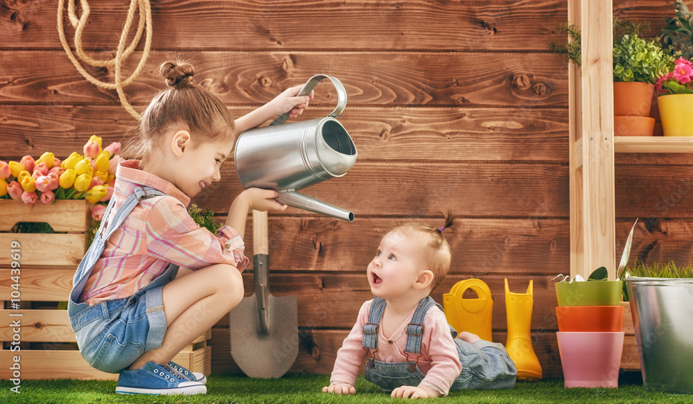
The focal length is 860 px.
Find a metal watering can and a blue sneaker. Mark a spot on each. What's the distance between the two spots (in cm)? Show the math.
Metal watering can: at (298, 154), depth ≈ 183.5 cm
Blue sneaker: at (156, 381), depth ≈ 170.7 cm
Difference in the image plane ≈ 53.5 cm
Depth difference = 183.5 - 170.7 = 12.8 cm
Distance = √(difference in the image plane² + depth difference²) = √(53.5² + 12.8²) = 55.0 cm
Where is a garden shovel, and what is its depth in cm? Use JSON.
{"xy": [263, 319], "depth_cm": 213.2}
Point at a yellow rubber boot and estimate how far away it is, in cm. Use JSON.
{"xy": [521, 333], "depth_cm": 207.0}
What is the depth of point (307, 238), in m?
2.269
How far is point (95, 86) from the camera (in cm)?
230.0
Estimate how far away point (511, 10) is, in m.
2.289
